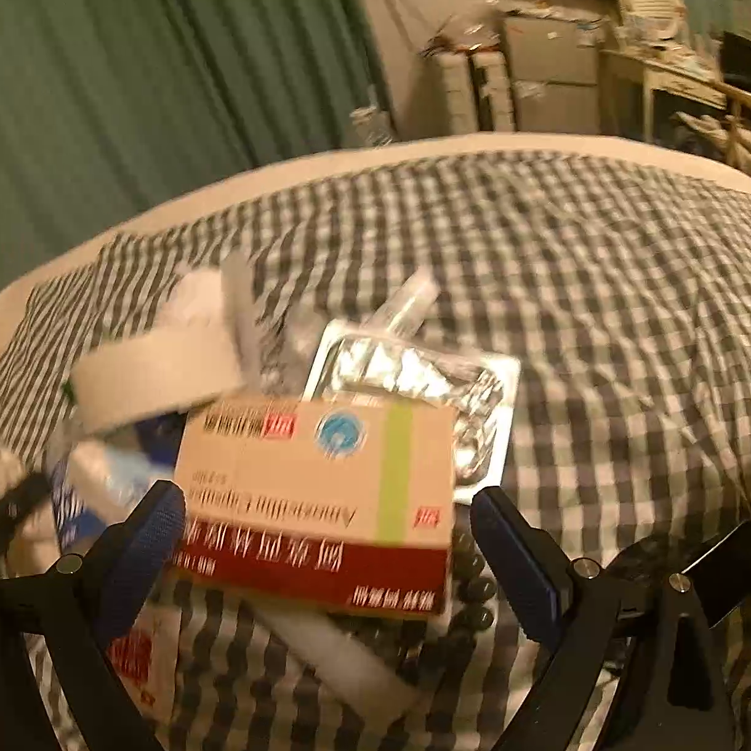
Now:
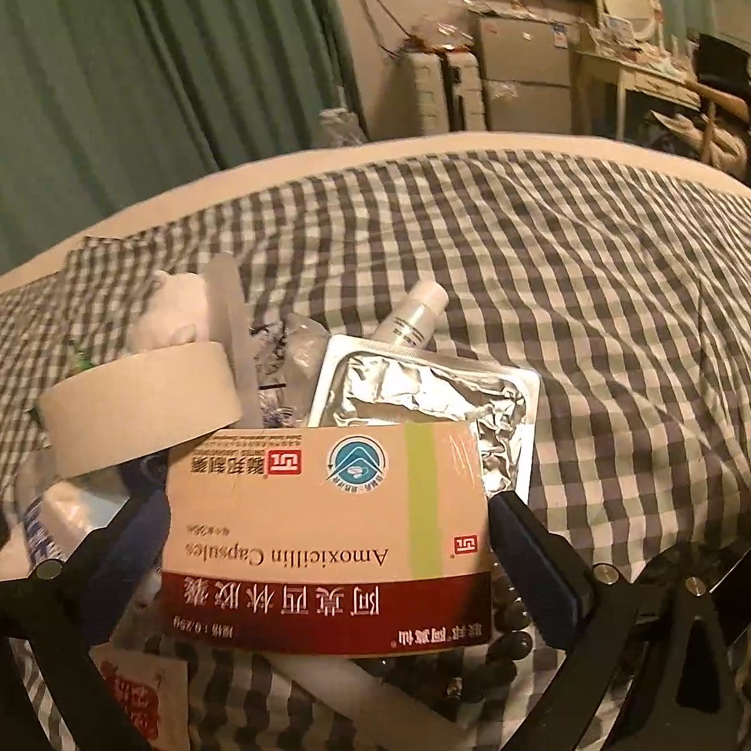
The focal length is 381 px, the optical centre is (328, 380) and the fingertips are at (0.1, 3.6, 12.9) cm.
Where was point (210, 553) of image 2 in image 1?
[207, 498]
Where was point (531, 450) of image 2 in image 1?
[507, 433]
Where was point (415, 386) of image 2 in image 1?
[396, 368]
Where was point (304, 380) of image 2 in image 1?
[302, 361]
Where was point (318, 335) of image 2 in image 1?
[318, 322]
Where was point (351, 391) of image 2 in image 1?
[339, 371]
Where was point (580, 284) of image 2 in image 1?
[573, 279]
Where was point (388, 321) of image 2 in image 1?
[381, 310]
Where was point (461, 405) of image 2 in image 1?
[439, 388]
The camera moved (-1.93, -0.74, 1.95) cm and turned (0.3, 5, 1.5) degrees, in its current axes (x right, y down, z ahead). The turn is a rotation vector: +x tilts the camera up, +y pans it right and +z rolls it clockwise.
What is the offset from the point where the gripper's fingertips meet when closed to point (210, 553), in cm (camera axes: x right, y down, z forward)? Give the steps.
In image 1: (207, 498)
Lens distortion: too large to triangulate
Estimated depth ≈ 10.4 cm
Right of the camera ≈ -3.6 cm
Down from the camera ≈ 5.3 cm
Offset = (right, down, depth) - fingertips = (-3.6, 5.3, 10.4) - (0.1, 3.6, 12.9) = (-3.7, 1.7, -2.5) cm
If I closed now, would that point be between the fingertips? maybe
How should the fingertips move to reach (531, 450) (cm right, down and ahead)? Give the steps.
In image 1: (507, 433)
Lens distortion: too large to triangulate
Estimated depth ≈ 13.8 cm
Right of the camera ≈ 8.3 cm
Down from the camera ≈ 2.9 cm
Offset = (right, down, depth) - fingertips = (8.3, 2.9, 13.8) - (0.1, 3.6, 12.9) = (8.2, -0.7, 0.9) cm
If I closed now, would that point be between the fingertips? no
